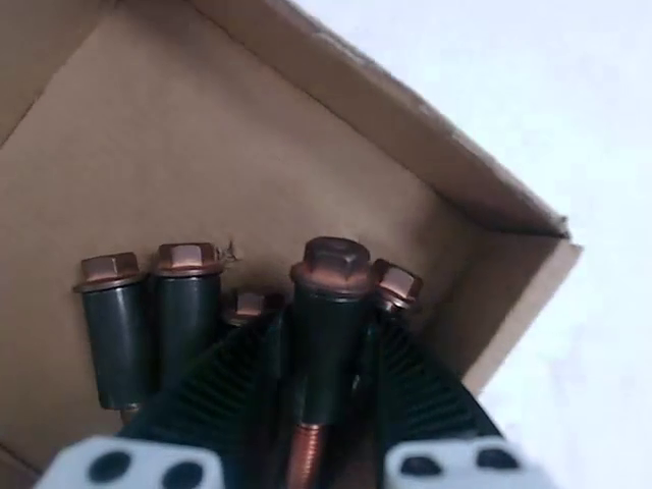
camera range to the spot at [425, 301] - 5.8 inches.
which farther the spot at [177, 269] vs the spot at [617, 167] - The spot at [617, 167].
distant one of the spot at [354, 174], the spot at [284, 409] - The spot at [354, 174].
the spot at [284, 409] to the spot at [617, 167] dist - 5.1 inches.
